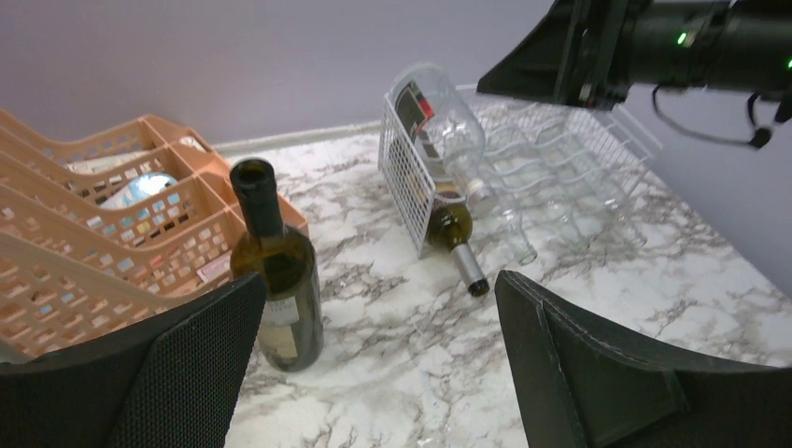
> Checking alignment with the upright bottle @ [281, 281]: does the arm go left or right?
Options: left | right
left
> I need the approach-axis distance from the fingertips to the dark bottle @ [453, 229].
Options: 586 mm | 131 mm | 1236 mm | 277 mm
277 mm
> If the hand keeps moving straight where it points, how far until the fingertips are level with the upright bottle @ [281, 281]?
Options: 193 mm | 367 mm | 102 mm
102 mm
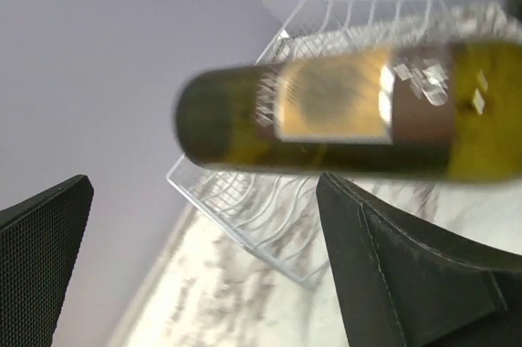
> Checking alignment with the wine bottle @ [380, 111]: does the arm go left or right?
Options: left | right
right
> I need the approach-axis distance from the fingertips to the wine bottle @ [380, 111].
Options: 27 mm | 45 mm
45 mm
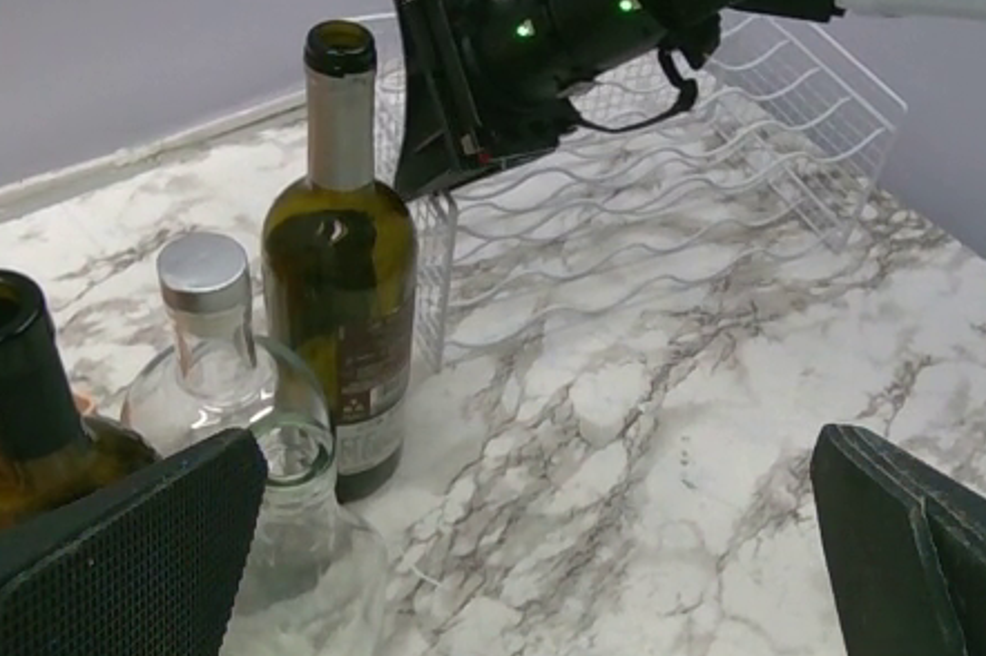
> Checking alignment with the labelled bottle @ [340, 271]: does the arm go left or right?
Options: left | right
left
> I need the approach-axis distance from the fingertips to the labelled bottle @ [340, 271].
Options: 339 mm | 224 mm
224 mm
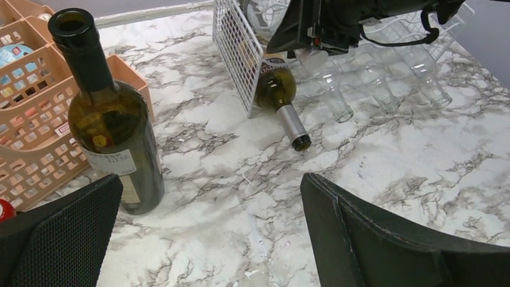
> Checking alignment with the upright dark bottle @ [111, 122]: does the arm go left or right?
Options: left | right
left
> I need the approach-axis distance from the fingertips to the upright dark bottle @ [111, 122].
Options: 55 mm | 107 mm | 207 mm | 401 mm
107 mm
